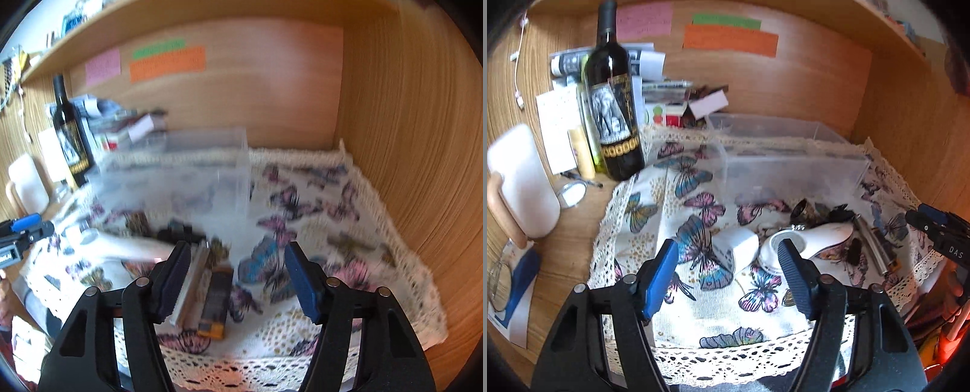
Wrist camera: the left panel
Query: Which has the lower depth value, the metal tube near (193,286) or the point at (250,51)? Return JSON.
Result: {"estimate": "metal tube near (193,286)"}
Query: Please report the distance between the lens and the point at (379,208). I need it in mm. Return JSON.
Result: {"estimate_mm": 222}
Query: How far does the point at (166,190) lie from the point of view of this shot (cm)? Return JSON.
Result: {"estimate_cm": 26.9}
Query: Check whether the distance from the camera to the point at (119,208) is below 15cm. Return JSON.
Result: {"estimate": false}
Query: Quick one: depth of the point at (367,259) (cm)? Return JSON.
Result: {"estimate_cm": 17.0}
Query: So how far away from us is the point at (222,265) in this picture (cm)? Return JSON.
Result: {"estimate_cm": 19.7}
